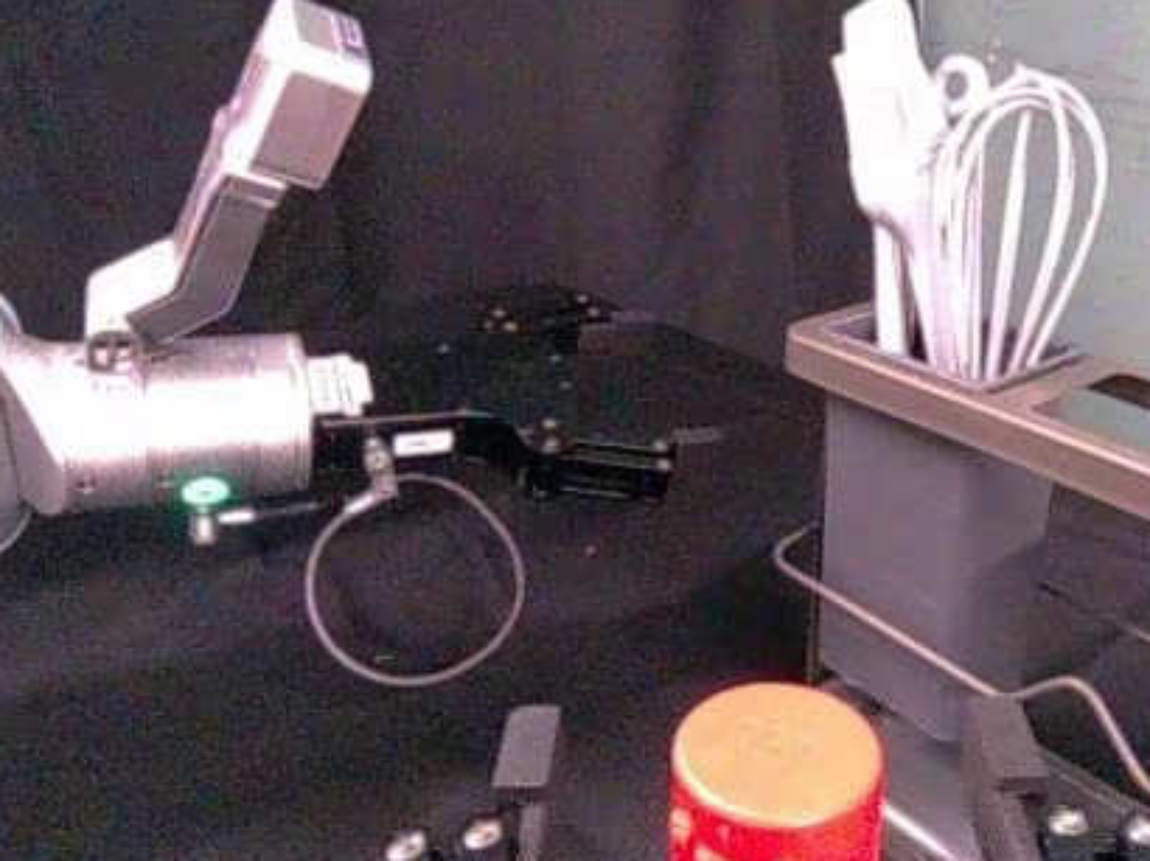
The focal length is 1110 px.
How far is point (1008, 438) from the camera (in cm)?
28.8
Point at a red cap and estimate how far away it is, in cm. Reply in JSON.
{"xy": [772, 817], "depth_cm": 14.0}
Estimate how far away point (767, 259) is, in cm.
100.0
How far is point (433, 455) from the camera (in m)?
0.413
